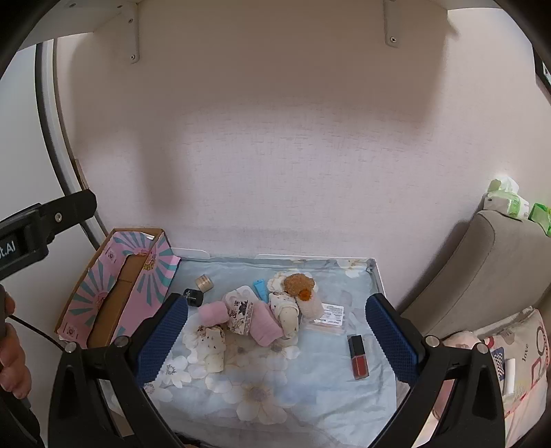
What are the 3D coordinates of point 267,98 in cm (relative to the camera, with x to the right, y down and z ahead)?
(-1.1, -16.9, 23.3)

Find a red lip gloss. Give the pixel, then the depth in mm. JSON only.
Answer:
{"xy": [358, 356], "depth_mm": 281}

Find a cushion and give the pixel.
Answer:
[526, 347]

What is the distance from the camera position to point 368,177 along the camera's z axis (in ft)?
0.952

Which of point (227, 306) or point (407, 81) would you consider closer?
point (407, 81)

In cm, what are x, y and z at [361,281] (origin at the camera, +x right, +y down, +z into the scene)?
(17.1, 10.1, 39.3)

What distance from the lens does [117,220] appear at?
0.387 m

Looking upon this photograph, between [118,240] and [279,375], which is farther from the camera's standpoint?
[118,240]

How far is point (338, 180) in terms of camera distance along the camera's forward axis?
0.983ft

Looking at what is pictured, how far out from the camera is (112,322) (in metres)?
0.302

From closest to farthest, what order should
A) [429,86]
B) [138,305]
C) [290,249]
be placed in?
[429,86]
[138,305]
[290,249]

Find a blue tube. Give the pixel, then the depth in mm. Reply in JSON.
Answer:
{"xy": [260, 288], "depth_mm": 392}

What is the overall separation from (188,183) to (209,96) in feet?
0.473

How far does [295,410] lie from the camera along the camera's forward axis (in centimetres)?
22.5

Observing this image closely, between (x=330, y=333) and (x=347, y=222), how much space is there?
191 mm

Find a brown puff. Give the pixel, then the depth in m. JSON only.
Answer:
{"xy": [297, 282], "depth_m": 0.370}

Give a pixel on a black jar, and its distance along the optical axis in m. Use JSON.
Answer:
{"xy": [192, 297], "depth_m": 0.358}

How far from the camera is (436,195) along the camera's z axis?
0.293 meters

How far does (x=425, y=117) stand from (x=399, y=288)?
1.362ft

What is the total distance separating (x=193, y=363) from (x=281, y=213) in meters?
0.291

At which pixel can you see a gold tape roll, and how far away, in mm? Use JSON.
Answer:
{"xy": [205, 282], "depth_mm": 386}

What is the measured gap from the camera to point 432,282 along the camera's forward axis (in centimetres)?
42.1

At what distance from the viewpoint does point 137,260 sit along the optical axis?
1.359 ft
